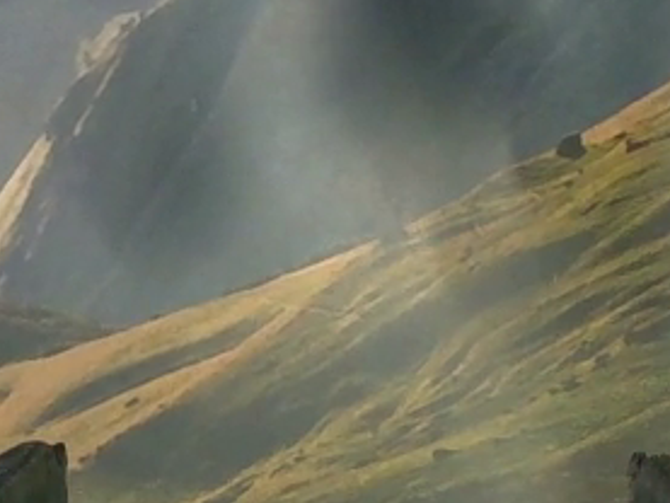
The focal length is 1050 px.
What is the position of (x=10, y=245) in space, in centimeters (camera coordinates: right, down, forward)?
(-5.4, -0.1, 17.6)

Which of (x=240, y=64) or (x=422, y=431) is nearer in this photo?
(x=240, y=64)

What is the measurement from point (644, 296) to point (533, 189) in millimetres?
27

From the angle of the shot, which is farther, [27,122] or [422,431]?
[422,431]

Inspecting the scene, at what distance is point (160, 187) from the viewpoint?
166 millimetres

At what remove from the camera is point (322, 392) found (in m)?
0.185

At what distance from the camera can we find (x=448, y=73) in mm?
151

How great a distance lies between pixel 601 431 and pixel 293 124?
77 mm

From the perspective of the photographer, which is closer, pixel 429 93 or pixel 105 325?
pixel 429 93

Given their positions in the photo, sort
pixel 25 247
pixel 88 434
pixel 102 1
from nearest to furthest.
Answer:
pixel 102 1 < pixel 25 247 < pixel 88 434

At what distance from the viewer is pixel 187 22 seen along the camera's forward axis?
0.498 ft

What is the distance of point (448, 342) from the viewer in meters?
0.176

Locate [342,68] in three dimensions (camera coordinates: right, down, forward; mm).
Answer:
(1, -26, 153)

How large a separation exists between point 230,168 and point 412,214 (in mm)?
29

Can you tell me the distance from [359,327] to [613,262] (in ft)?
0.141

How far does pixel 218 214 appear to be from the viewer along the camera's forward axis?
0.168 metres

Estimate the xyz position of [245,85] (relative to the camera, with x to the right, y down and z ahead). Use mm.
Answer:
(-13, -24, 156)

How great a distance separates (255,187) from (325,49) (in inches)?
0.99

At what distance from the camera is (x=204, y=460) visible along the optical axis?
0.196 m

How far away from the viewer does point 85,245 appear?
174 mm

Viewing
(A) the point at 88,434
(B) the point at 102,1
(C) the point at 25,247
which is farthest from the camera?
(A) the point at 88,434

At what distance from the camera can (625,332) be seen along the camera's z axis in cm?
17.0

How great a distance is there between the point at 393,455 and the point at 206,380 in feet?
0.121
